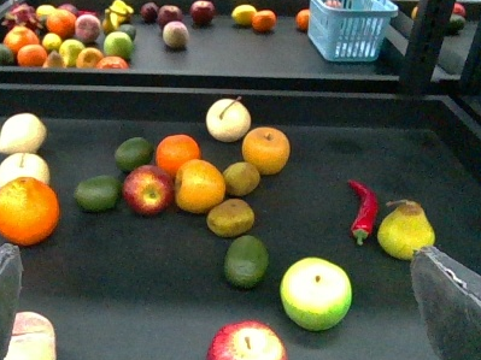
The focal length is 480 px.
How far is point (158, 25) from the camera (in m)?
1.77
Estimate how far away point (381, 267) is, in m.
0.68
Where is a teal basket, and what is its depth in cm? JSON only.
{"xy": [348, 27], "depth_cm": 139.4}
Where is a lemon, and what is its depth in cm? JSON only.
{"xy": [244, 12], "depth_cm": 175.0}
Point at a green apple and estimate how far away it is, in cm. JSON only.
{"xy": [316, 295], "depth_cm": 57.0}
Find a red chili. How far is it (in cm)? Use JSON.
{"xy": [362, 225], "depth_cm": 72.6}
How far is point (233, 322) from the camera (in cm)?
59.6
